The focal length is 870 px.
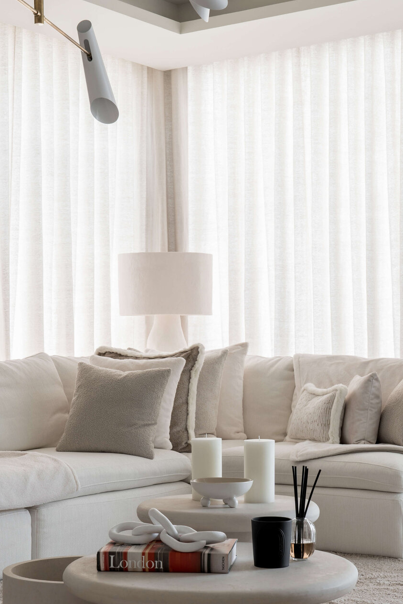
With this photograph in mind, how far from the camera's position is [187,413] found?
431 cm

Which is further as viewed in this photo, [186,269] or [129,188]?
[129,188]

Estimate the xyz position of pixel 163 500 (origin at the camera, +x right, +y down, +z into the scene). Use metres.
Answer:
(-0.13, 0.67, 2.90)

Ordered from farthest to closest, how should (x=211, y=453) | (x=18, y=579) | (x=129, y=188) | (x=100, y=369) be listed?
(x=129, y=188), (x=100, y=369), (x=211, y=453), (x=18, y=579)

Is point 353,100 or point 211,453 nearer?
point 211,453

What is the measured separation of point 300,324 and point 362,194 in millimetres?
893

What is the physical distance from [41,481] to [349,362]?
1845mm

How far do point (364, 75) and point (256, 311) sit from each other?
63.5 inches

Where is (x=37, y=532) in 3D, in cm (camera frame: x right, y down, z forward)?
(-63, 89, 334)

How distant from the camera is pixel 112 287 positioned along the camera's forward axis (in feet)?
18.7

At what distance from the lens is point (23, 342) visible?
5.08 m

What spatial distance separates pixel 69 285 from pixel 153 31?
5.22 ft

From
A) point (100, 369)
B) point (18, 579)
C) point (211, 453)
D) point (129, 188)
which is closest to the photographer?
point (18, 579)

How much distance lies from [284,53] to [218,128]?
26.1 inches

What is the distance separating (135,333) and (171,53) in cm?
184

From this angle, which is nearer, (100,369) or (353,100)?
(100,369)

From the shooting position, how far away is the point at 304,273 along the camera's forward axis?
552 cm

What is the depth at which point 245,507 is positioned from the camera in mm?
2701

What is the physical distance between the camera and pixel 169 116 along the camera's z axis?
242 inches

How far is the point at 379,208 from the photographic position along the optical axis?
17.3 ft

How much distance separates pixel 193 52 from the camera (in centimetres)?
567

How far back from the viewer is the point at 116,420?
3.93 metres

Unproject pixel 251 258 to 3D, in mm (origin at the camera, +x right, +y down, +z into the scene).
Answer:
(328, -283, 5721)
